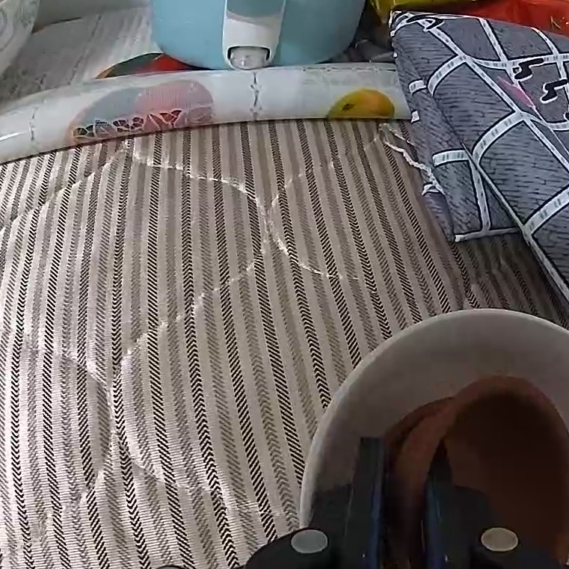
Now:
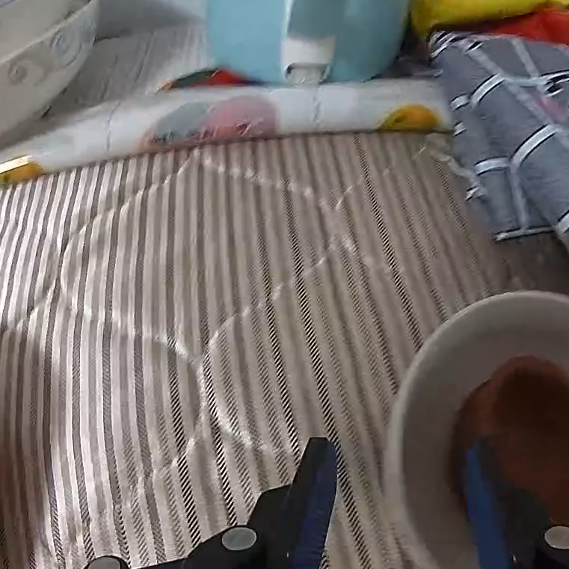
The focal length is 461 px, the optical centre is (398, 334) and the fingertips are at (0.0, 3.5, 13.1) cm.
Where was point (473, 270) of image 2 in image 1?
[425, 276]
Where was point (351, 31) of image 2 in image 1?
[297, 10]
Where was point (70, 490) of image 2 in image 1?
out of view
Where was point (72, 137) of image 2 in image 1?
out of view
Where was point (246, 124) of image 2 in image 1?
[178, 111]
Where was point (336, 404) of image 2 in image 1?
[260, 433]
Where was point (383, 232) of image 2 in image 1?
[324, 233]
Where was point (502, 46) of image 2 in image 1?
[466, 27]
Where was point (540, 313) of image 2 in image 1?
[499, 328]
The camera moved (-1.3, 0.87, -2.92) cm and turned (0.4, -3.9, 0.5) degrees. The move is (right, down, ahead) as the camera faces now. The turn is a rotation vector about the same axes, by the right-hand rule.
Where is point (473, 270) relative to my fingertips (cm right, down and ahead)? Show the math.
Match in image 1: (425, 276)
Lens distortion: too large to triangulate
Estimated depth: about 24.3 cm
Right of the camera = (x - centre x) * depth / focal length = (473 - 398) * 24.3 / 461 = 4.0 cm
Down from the camera = (y - centre y) * depth / focal length = (270 - 334) * 24.3 / 461 = -3.4 cm
From the fingertips = (right, down, depth) - fingertips = (4.0, -3.4, 24.3) - (0.0, 3.5, 13.1) = (4.0, -6.9, 11.2) cm
If I closed now, would that point be between the fingertips? no
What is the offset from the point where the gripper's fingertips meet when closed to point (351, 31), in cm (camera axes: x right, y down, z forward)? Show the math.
Match in image 1: (297, 10)
Lens distortion: too large to triangulate
Estimated depth: about 24.0 cm
Right of the camera: about -3.0 cm
Down from the camera: about -18.8 cm
From the fingertips = (right, down, depth) - fingertips = (-3.0, -18.8, 24.0) - (0.0, 3.5, 13.1) = (-3.0, -22.3, 10.9) cm
If I closed now, would that point be between the fingertips? no
